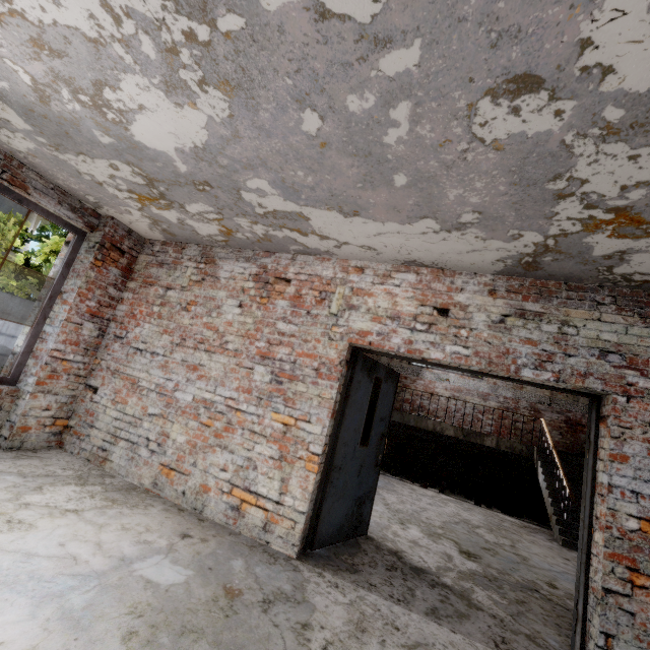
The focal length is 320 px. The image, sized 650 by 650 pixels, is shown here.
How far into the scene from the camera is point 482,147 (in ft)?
6.48

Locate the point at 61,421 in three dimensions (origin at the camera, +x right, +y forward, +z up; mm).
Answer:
(-3554, 4383, -1308)

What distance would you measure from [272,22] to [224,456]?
3721 millimetres

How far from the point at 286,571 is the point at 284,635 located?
0.78 meters

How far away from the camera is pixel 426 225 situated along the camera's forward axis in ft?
9.47

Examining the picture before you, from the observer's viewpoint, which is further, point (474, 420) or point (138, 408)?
point (474, 420)

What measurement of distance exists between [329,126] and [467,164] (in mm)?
933

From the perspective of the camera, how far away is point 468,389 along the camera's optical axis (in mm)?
11352

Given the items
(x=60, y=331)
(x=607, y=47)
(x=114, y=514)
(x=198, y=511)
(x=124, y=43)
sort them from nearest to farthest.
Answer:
(x=607, y=47) → (x=124, y=43) → (x=114, y=514) → (x=198, y=511) → (x=60, y=331)

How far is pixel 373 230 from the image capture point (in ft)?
10.4

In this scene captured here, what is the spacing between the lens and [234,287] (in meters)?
4.32

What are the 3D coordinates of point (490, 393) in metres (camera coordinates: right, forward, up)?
(5.65, 11.12, -2.35)

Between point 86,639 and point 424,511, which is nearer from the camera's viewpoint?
point 86,639

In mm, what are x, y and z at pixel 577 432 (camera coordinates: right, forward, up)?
(7857, 10117, -3336)

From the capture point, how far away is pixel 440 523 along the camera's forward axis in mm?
5699

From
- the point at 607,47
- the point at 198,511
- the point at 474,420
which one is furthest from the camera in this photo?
the point at 474,420

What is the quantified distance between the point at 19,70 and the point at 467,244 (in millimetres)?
3739

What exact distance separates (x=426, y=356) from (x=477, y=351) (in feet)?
1.62

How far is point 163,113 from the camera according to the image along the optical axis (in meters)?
2.39

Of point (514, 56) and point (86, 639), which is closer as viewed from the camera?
point (514, 56)

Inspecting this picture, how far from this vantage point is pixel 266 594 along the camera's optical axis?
2492 millimetres

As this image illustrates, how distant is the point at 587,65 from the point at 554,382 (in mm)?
2458

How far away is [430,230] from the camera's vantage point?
293 centimetres
